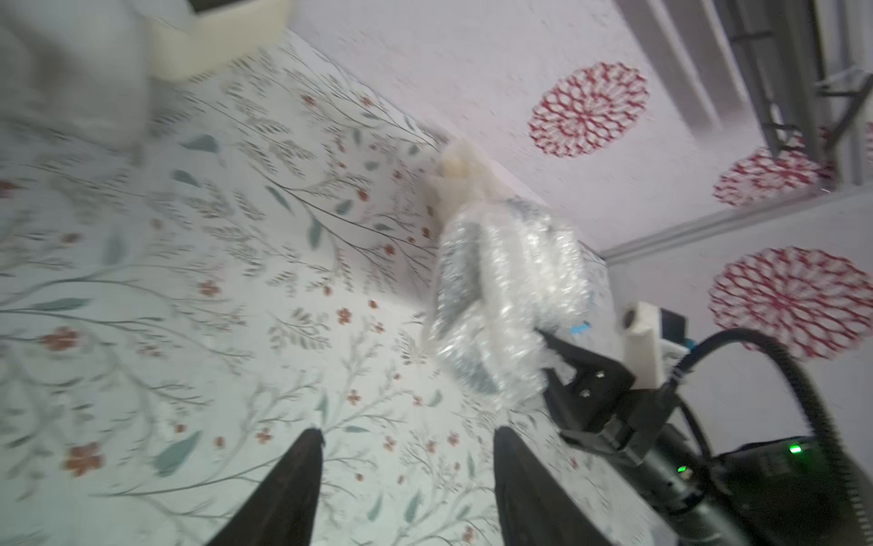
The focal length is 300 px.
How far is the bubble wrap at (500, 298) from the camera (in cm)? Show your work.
Actual size ~ 15.5 cm
Edges: (460, 382), (545, 209)
Size in the image = sqrt((545 - 460)**2 + (382 - 209)**2) = 193 px
Depth = focal length * actual size / size in the image = 300 * 15.5 / 193 = 24.1 cm
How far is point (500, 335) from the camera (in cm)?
21.5
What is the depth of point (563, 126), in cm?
51.2
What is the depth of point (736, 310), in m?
0.65
